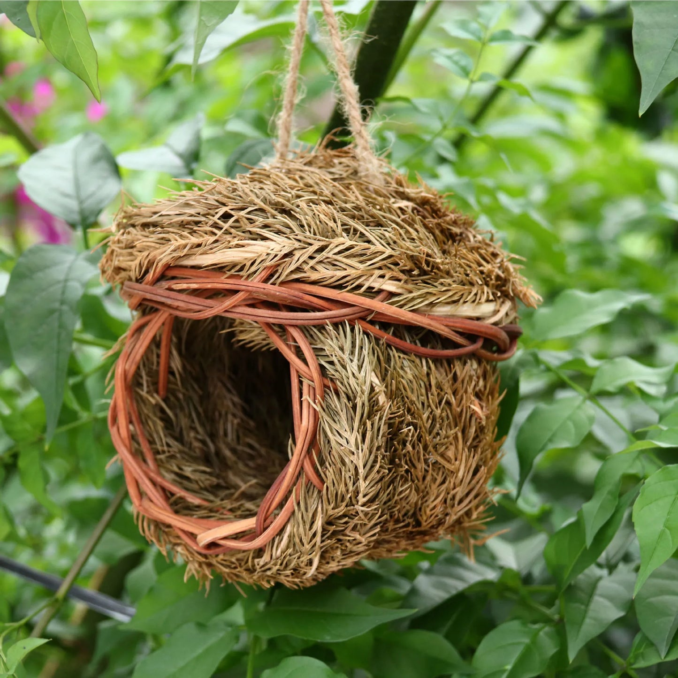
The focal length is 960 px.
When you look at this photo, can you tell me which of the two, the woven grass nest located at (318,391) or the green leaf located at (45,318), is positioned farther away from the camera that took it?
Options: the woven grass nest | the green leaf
the green leaf
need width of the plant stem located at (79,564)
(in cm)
0.4 centimetres
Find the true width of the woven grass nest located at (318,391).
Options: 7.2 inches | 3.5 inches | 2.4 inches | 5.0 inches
5.0 inches
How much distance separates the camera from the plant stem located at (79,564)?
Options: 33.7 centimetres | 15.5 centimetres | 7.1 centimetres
33.7 centimetres
